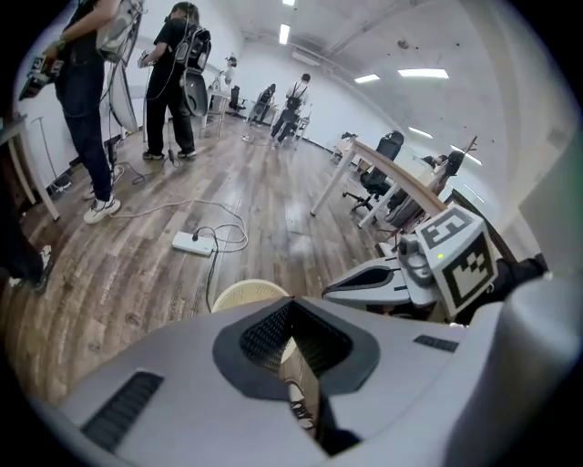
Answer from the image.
What's the as-the-crow-flies distance from pixel <307, 165> to the white power strip at <191, 243> in cm? Digits only. -> 243
What's the extra depth of pixel <231, 173> beyond the white power strip at <191, 243> in cm? Digits only. -> 65
How far into the scene is pixel <271, 193>, counting from the camera in cm? Digits only. -> 130
Work out how far pixel <328, 164> is from the camera's viewpoint. Give it in cm. Digits only. -> 334
Please estimate how far pixel <343, 115> lies from pixel <272, 243>. Give it in cm. Digits only. -> 587
Need the farther of pixel <343, 115> and pixel <272, 243> from the camera. -> pixel <343, 115>
Do you think pixel <287, 147> or pixel <307, 165> is closer to the camera? -> pixel <307, 165>
Using depth, how far is pixel <287, 147> from pixel <328, 164> in cm? Digits only. -> 117
